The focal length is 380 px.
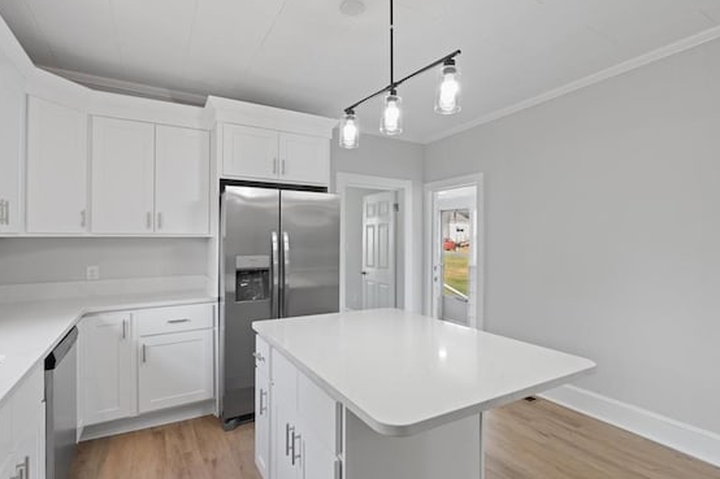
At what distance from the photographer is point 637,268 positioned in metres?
2.62

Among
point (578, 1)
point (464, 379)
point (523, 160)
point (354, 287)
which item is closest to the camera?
point (464, 379)

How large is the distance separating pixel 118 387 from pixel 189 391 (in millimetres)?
442

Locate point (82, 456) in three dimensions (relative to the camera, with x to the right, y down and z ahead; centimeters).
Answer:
(-170, 133, 239)

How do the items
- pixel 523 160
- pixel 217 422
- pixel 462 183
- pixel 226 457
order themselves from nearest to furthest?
1. pixel 226 457
2. pixel 217 422
3. pixel 523 160
4. pixel 462 183

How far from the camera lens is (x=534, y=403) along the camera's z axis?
3155mm

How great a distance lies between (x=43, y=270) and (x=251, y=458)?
6.69 ft

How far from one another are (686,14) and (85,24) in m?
3.38

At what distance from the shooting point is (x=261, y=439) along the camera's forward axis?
6.85ft

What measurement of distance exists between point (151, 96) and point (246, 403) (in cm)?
255

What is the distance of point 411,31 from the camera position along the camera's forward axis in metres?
2.26

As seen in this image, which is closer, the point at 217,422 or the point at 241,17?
the point at 241,17

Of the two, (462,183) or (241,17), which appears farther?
(462,183)

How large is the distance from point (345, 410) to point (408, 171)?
3.67 metres

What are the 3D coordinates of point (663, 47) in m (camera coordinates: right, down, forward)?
(1.95, -1.24, 2.42)

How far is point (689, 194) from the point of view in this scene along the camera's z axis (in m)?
2.37

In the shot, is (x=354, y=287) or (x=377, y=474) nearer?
(x=377, y=474)

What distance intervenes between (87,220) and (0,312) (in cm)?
73

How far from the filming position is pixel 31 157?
2474mm

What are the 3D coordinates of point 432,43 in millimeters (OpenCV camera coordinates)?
(452, -1225, 2387)

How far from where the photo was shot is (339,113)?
375 cm

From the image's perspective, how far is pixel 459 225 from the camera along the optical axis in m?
5.47

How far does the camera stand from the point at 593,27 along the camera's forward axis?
87.7 inches
